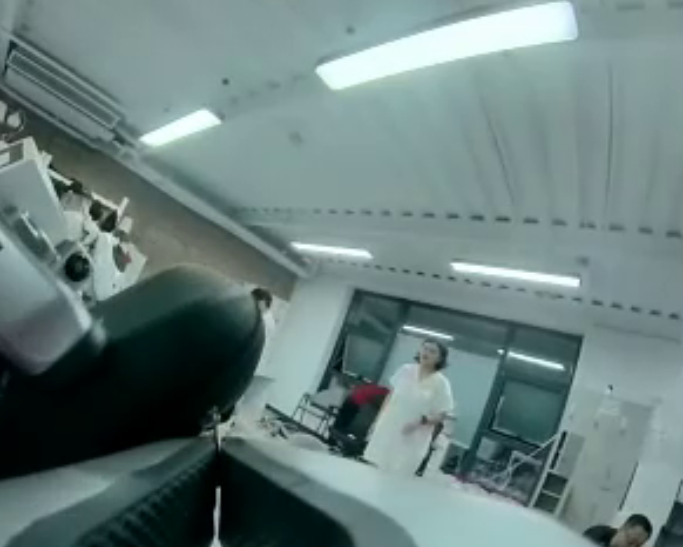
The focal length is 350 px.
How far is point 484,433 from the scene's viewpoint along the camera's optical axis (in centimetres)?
446.0

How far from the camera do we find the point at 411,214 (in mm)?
3778

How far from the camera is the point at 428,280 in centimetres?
509.8

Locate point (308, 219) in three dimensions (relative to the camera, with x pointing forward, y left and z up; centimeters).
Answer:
(451.9, 40.2, 69.0)

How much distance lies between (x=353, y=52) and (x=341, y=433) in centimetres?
409.6

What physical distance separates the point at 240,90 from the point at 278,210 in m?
2.343

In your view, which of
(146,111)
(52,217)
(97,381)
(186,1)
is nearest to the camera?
(97,381)

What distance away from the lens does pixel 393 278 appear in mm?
5243

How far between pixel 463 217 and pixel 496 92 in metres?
1.594

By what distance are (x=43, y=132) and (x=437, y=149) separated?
13.383 ft

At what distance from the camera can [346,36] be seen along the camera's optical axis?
6.119 ft

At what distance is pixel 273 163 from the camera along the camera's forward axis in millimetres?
3552

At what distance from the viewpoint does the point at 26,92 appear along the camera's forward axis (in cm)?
248.0

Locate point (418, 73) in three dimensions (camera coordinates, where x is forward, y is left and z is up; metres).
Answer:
(2.014, -0.510, 1.161)

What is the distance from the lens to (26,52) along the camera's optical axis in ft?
6.761

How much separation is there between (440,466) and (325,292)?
2843 millimetres

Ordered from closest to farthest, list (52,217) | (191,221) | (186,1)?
(52,217), (186,1), (191,221)

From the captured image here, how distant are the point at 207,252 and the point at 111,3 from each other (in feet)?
11.575

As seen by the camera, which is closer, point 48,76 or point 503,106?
point 503,106

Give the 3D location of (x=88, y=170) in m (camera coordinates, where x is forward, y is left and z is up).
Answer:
(3.390, 2.954, 1.281)

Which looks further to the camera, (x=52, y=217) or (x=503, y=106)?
(x=503, y=106)

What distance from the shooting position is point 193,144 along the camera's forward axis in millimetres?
3581

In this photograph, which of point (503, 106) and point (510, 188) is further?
point (510, 188)
